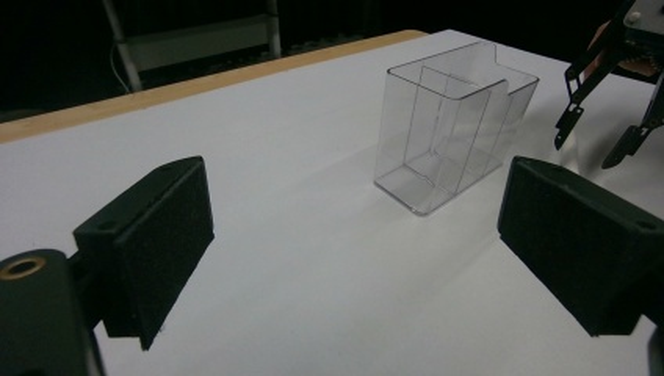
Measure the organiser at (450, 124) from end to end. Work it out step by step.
Physical size ~ 16.1 cm
Opposite edges: (405, 206), (477, 42)
Size in pixels = sqrt((477 - 405)**2 + (206 - 42)**2) = 179 px
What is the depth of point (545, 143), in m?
0.371
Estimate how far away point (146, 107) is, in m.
0.448
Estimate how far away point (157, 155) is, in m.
0.333
